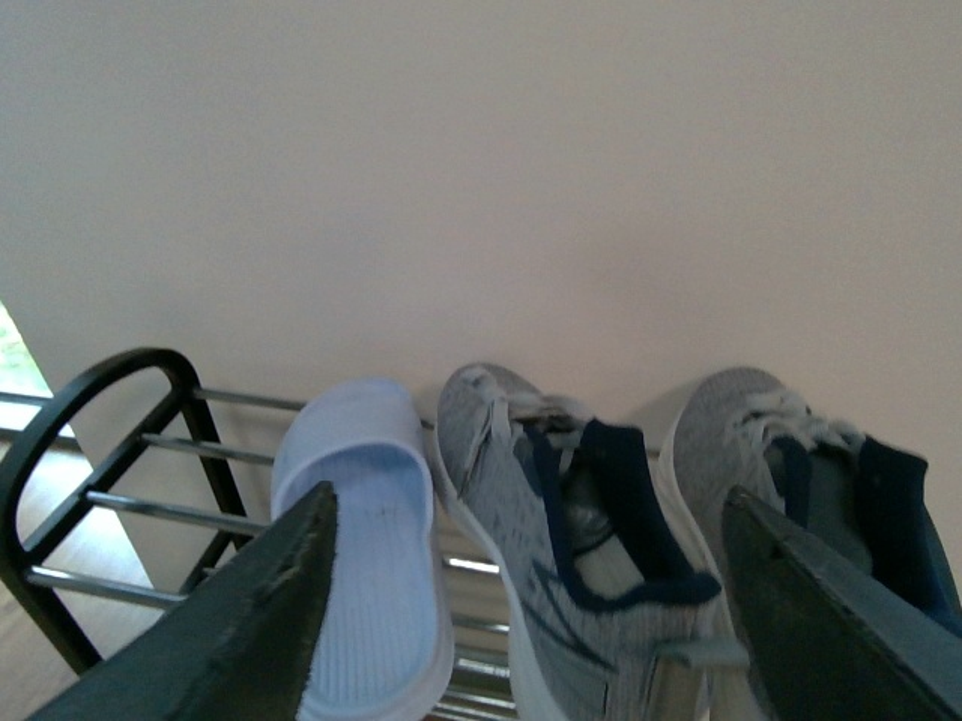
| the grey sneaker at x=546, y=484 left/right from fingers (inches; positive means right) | 0.8 |
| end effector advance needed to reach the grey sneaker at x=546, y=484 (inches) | 4.9 |
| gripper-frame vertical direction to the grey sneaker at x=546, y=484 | down |
